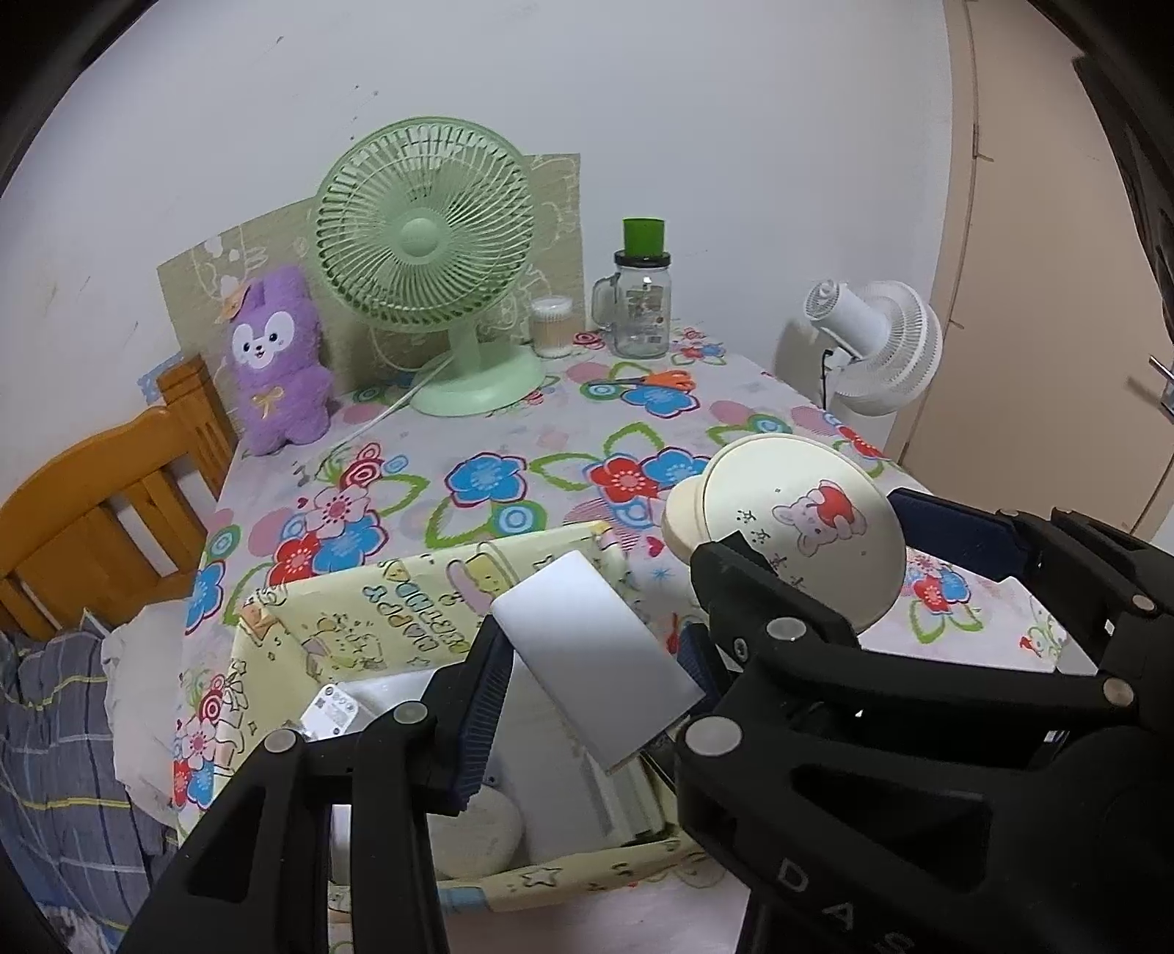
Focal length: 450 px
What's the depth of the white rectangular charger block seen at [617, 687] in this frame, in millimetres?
Its depth is about 87 millimetres.

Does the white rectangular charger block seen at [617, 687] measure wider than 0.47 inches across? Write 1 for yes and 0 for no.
1

